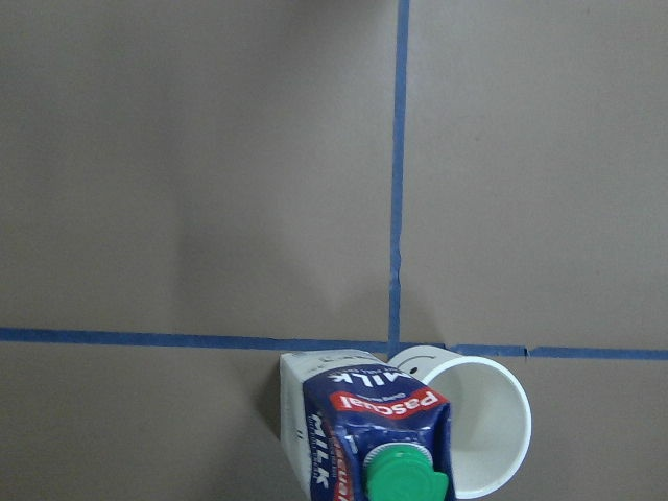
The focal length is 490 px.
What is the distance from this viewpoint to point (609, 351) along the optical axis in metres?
0.451

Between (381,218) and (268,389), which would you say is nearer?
(268,389)

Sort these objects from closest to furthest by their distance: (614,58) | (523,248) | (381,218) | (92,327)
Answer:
(92,327) < (381,218) < (523,248) < (614,58)

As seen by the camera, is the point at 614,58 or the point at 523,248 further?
the point at 614,58

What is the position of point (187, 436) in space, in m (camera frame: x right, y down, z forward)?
(-0.112, 0.139, 0.368)

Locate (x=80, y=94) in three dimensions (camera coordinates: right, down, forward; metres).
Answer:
(-0.190, -0.119, 0.364)

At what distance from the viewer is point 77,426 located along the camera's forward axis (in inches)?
13.87

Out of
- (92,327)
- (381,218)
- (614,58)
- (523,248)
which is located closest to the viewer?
(92,327)

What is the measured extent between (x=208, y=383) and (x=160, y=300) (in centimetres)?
7.4

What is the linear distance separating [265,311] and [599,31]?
1.346ft

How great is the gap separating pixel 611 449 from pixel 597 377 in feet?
0.223

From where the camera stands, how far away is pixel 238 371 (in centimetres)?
37.8

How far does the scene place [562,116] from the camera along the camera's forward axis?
451 millimetres

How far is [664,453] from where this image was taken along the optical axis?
45.9 centimetres

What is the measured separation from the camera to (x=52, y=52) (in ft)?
1.183

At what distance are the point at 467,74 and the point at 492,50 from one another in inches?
1.37

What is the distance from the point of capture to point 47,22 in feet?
1.183

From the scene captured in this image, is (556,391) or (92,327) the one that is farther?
(556,391)

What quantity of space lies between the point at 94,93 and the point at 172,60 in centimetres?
6.4

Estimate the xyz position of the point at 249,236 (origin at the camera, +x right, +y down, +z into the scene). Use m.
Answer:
(-0.067, -0.013, 0.386)

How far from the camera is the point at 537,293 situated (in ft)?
1.439

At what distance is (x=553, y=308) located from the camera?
0.441 meters

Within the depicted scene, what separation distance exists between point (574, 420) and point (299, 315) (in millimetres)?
271
